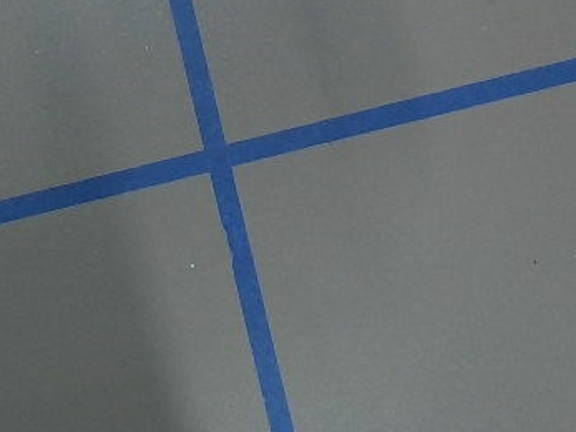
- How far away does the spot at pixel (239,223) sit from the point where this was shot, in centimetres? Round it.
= 34
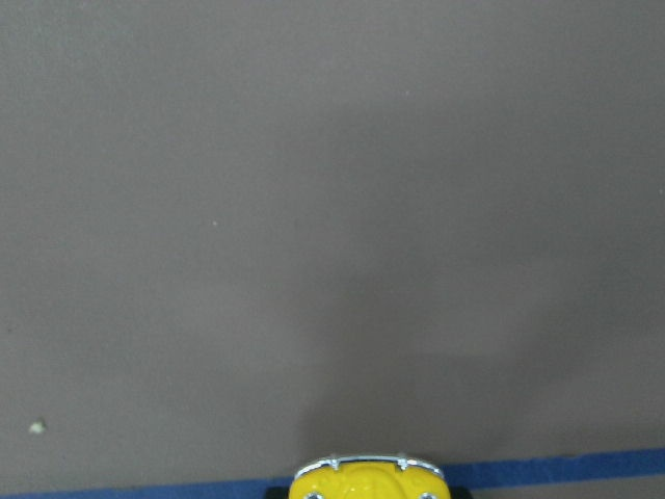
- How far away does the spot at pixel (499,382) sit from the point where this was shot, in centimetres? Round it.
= 17
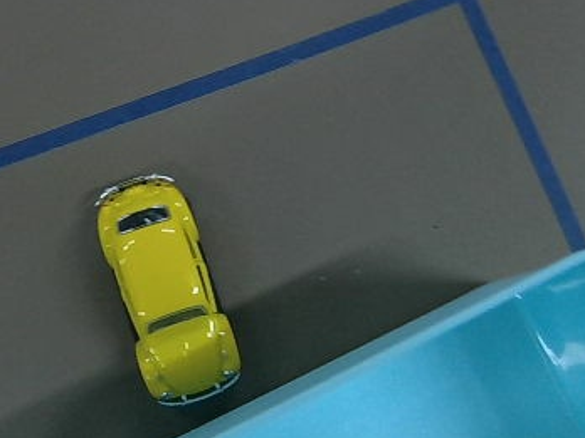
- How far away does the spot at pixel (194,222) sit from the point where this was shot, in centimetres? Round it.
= 39
